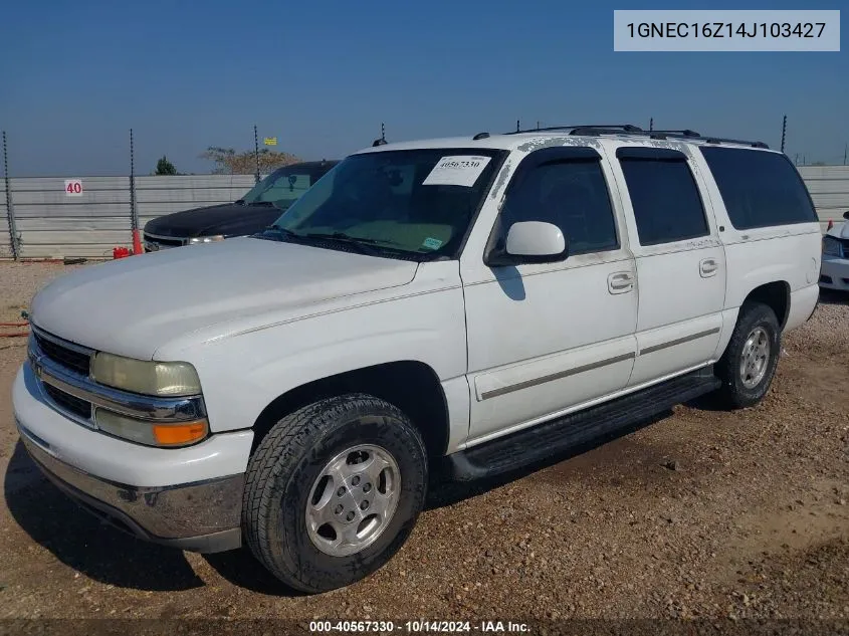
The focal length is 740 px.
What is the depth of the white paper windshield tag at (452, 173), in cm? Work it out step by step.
Edge pixels: (422, 184), (491, 157)
Physical size ≈ 37.6 cm
Size in the image = sqrt((491 - 422)^2 + (184 - 157)^2) = 74 px
Distance = focal length * physical size / size in the image = 740 * 37.6 / 74 = 376.0 cm
